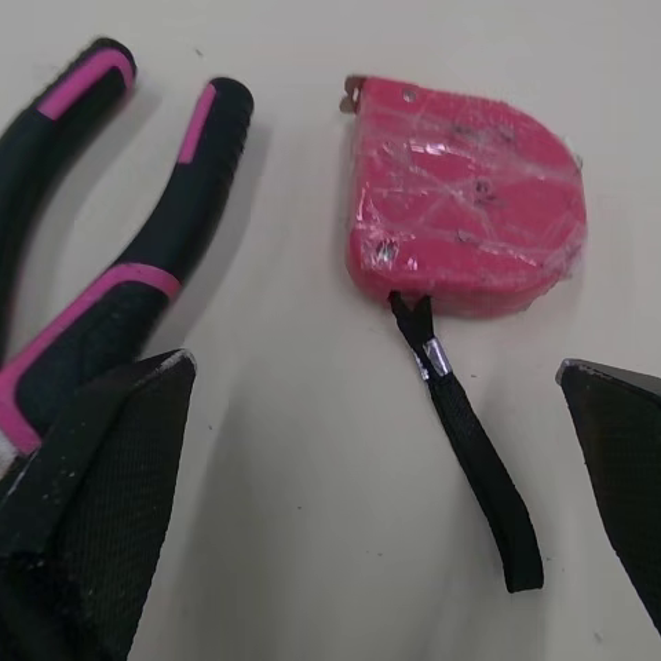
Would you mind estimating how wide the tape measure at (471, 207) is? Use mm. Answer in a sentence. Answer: The breadth of the tape measure at (471, 207) is about 57 mm.
